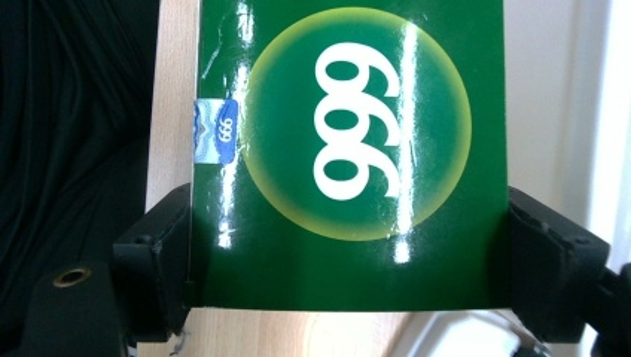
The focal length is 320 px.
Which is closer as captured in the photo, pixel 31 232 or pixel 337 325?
pixel 337 325

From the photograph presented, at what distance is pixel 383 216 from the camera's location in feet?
0.261

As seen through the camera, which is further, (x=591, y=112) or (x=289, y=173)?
(x=591, y=112)

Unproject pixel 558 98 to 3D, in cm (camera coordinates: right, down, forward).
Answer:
(17.5, -5.7, 23.0)

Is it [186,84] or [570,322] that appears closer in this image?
[570,322]

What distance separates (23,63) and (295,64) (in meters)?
0.291

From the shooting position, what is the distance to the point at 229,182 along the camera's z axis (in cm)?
8.0

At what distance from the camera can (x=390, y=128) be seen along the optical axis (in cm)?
8.1

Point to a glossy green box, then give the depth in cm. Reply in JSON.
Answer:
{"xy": [350, 149], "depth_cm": 8.0}

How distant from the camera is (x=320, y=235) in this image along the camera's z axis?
7.9 cm

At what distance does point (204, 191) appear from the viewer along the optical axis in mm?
80

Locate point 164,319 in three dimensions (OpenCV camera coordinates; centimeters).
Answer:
(-3.3, 3.1, 7.0)

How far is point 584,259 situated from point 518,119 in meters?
0.199

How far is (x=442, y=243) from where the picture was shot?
0.079m

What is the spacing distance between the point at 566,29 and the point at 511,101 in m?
0.064

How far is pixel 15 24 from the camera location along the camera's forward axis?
249mm

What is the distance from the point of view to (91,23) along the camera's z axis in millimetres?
297

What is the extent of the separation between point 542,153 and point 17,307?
17.47 inches
